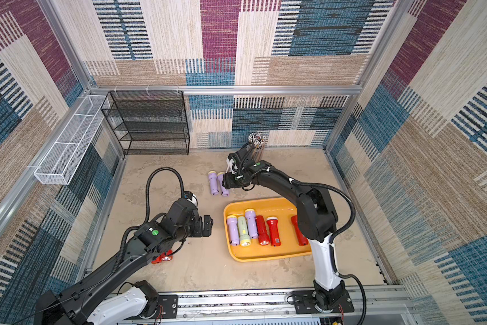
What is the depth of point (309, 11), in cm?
74.6
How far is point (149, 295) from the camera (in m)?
0.638
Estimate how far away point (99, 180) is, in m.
1.039
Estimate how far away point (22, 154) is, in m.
0.633
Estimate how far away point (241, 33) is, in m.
0.796
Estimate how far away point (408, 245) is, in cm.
75.3
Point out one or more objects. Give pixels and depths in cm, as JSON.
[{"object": "black mesh shelf rack", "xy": [144, 120], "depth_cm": 111.0}]
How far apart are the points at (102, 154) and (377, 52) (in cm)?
127.7
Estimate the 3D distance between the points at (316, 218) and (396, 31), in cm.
76.8
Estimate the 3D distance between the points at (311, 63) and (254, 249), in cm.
80.1
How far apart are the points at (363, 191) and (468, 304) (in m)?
0.480
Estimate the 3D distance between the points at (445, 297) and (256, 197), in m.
0.669
